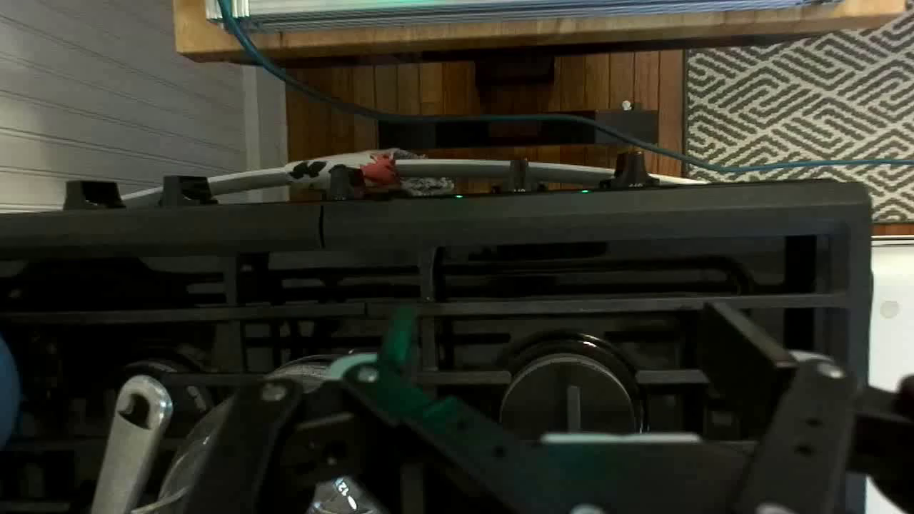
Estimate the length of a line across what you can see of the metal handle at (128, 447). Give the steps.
Actual span ≈ 2.6 cm
Endpoints: (106, 442), (157, 454)
Span in pixels = √((157 − 106)² + (454 − 442)²) = 52 px
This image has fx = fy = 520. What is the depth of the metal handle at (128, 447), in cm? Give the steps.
Depth = focal length × actual span / span in pixels = 520 × 2.6 / 52 = 26.0 cm
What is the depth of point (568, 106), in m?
1.290
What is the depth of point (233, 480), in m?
0.085
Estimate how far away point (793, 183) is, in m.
0.363
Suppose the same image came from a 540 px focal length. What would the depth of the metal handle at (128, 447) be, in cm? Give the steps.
Depth = focal length × actual span / span in pixels = 540 × 2.6 / 52 = 27.0 cm
